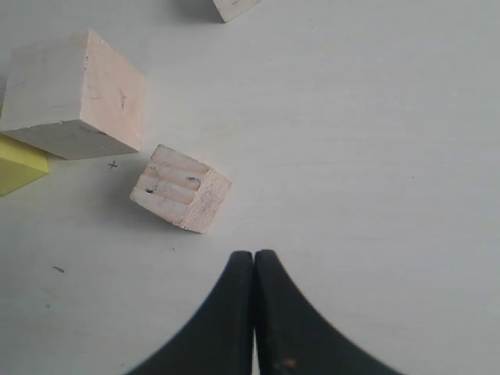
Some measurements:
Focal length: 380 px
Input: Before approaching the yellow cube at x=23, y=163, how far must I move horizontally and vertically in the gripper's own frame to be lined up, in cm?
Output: Left: 20.9 centimeters; down: 4.5 centimeters
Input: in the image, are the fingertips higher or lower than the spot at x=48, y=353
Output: Higher
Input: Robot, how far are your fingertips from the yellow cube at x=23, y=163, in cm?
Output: 32.5 centimeters
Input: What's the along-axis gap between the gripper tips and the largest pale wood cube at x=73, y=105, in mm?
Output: 193 millimeters
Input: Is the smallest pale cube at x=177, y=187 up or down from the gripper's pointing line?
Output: Down
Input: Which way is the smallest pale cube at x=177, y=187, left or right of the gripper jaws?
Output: Left
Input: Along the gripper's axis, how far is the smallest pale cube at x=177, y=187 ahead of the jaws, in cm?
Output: 16.4 centimeters
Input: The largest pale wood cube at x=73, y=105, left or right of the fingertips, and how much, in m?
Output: Left: 0.132 meters
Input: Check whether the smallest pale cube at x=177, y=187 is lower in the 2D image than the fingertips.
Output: No
